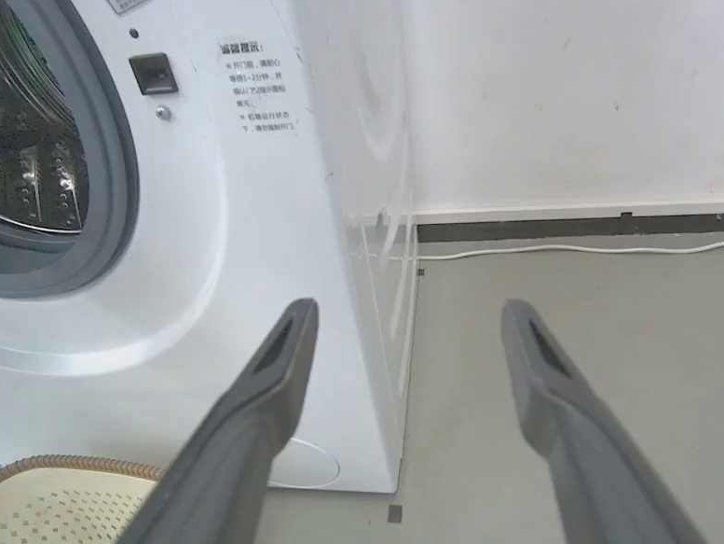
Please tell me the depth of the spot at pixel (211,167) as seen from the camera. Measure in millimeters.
about 300 mm
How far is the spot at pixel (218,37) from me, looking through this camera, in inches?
about 9.2 in
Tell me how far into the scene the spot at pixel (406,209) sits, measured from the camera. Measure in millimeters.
about 679 mm
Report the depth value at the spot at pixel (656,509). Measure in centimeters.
about 5.8 cm
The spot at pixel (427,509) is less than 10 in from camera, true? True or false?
false
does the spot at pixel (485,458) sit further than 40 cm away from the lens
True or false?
true
